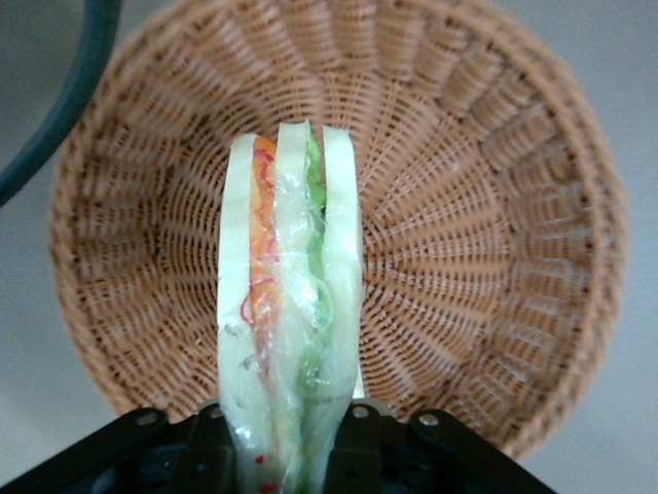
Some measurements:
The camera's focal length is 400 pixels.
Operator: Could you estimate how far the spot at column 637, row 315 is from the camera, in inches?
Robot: About 9.7 in.
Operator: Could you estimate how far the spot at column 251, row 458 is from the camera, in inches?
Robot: About 4.1 in.
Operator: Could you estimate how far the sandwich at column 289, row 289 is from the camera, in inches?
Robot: About 4.4 in.
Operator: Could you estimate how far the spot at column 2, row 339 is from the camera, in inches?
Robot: About 11.5 in.
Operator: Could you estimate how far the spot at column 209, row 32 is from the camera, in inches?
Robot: About 7.4 in.
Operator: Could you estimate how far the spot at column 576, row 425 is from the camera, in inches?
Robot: About 10.5 in.
